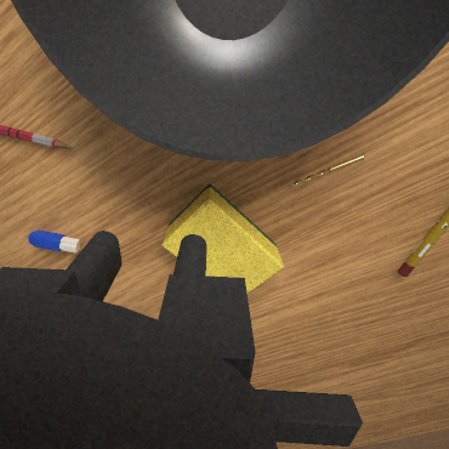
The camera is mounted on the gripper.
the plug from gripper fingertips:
177 millimeters
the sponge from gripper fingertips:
107 millimeters
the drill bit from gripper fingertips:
169 millimeters
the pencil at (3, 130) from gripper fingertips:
183 millimeters
